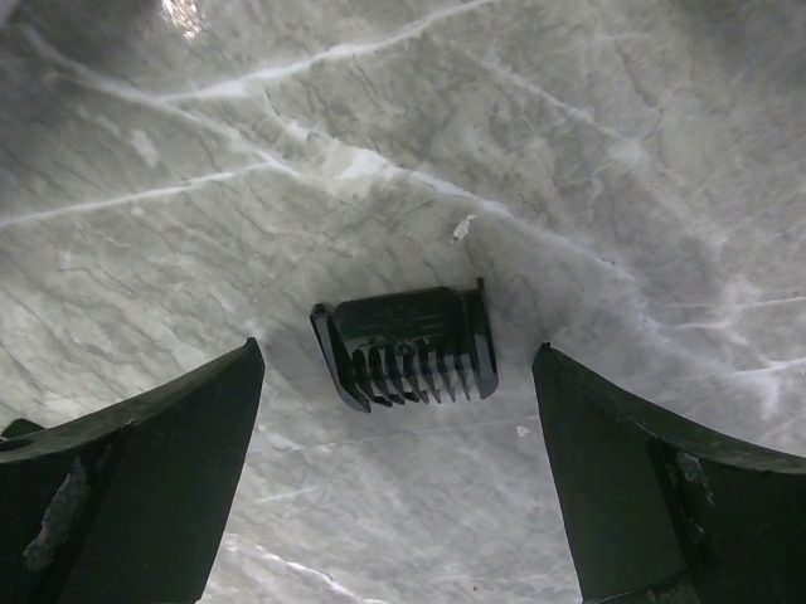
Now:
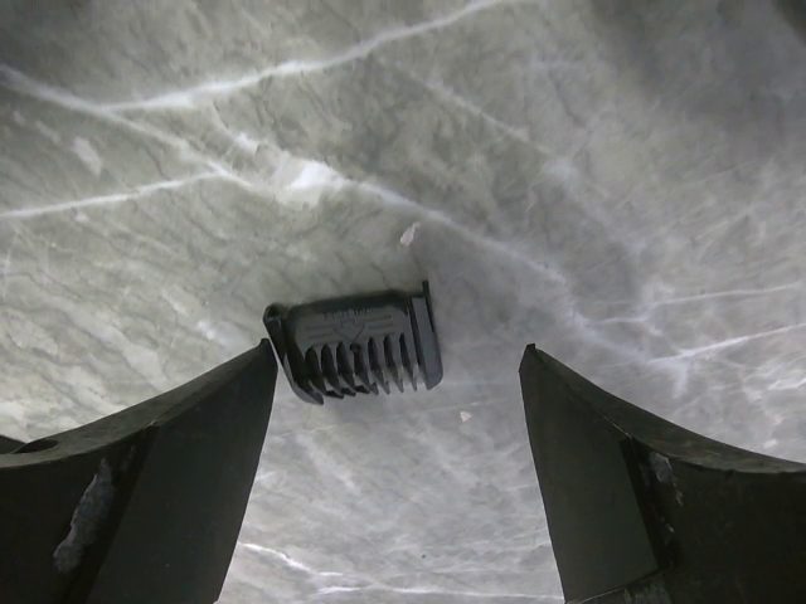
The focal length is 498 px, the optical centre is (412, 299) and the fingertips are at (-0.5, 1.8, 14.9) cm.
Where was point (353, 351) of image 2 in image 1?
[402, 353]
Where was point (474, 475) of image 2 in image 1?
[531, 498]
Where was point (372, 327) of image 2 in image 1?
[422, 328]
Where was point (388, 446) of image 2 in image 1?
[438, 461]
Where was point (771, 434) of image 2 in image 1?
out of view
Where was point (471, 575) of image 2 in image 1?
out of view
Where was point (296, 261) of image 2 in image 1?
[345, 256]
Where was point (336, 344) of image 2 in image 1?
[385, 345]
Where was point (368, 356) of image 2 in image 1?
[418, 360]
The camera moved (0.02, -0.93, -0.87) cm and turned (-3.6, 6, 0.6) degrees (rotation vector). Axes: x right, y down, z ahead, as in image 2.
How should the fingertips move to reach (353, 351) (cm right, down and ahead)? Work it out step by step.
In image 1: (402, 353)
Lens distortion: small
Without the rotation = (402, 353) rotated by (3.6, -6, -0.6) degrees = (350, 322)
Parallax in y = 322 - 351 = -29 px
Pixels from centre = 322 - 299 = 23 px
Depth = (focal length · move down - pixels from centre · move ahead) / parallax = (498 · (-0.93) - 23 · (-0.87)) / (-29) = (-463.14 - (-20.01)) / (-29) = -443.13 / (-29) = 15.3 cm
Right of the camera = (x - centre x) · depth / focal length = (353 - 412) · 15.3 / 498 = -1.8 cm
Down from the camera = (y - centre y) · depth / focal length = (351 - 299) · 15.3 / 498 = 1.6 cm
Offset = (right, down, depth) - fingertips = (-1.8, 1.6, 15.3) - (-0.5, 1.8, 14.9) = (-1.3, -0.2, 0.4) cm
Is that point where the fingertips would close? yes
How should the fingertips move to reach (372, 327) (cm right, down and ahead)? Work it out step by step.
In image 1: (422, 328)
Lens distortion: small
Without the rotation = (422, 328) rotated by (3.6, -6, -0.6) degrees = (370, 297)
Parallax in y = 297 - 327 = -30 px
Pixels from centre = 297 - 299 = -2 px
Depth = (focal length · move down - pixels from centre · move ahead) / parallax = (498 · (-0.93) - (-2) · (-0.87)) / (-30) = (-463.14 - 1.74) / (-30) = -464.88 / (-30) = 15.5 cm
Right of the camera = (x - centre x) · depth / focal length = (372 - 412) · 15.5 / 498 = -1.2 cm
Down from the camera = (y - centre y) · depth / focal length = (327 - 299) · 15.5 / 498 = 0.9 cm
Offset = (right, down, depth) - fingertips = (-1.2, 0.9, 15.5) - (-0.5, 1.8, 14.9) = (-0.7, -0.9, 0.6) cm
Is that point where the fingertips would close? maybe
